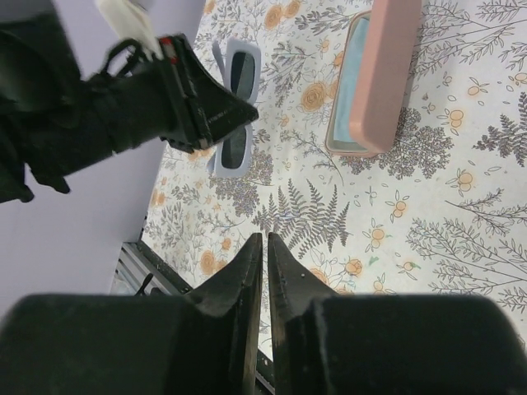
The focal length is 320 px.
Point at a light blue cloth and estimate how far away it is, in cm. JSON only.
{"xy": [357, 40], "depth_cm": 36.0}
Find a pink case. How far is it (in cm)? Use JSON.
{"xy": [394, 18], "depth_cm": 27.4}
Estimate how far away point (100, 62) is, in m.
0.65
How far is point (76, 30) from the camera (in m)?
0.61
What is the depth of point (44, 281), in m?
0.70
